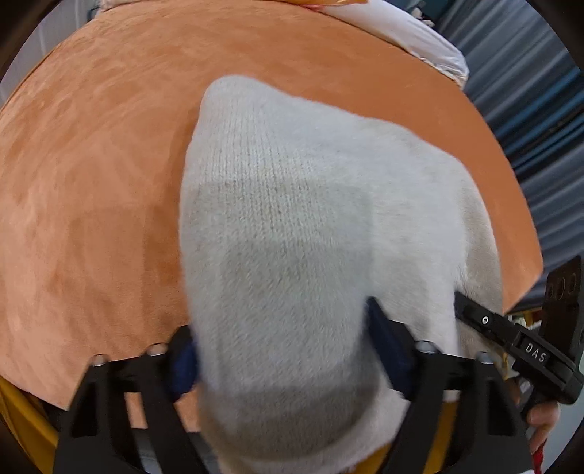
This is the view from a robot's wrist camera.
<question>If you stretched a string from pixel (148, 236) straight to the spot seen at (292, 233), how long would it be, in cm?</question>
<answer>10.3</answer>
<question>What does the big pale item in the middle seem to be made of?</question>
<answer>Soft fabric</answer>
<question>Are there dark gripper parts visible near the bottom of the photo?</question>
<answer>Yes, dark gripper parts can be seen near the bottom.</answer>
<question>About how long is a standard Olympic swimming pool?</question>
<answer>50 metres</answer>
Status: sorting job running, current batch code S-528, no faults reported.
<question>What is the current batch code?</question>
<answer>S-528</answer>
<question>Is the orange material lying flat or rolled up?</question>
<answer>Lying mostly flat</answer>
